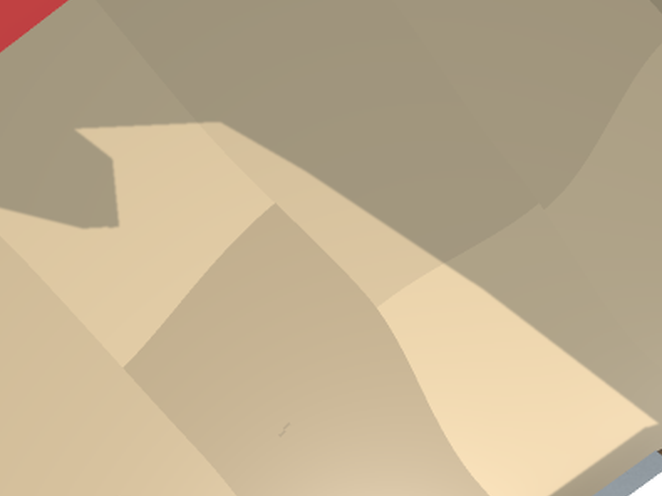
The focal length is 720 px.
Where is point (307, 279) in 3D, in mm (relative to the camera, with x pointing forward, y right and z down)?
(173, -5, 7)

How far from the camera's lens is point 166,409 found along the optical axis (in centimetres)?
17.0

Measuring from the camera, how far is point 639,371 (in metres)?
0.179

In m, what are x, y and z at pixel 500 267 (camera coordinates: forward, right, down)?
(0.177, 0.043, 0.005)

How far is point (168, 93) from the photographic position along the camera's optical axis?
6.72 inches

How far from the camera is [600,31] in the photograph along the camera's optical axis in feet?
0.589

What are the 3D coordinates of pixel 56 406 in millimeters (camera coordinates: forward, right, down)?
(168, -62, 36)

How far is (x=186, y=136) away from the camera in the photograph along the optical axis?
0.171 metres

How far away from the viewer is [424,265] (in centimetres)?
17.5

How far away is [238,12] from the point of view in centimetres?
17.2

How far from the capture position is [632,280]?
179 millimetres

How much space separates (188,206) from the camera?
0.561 feet
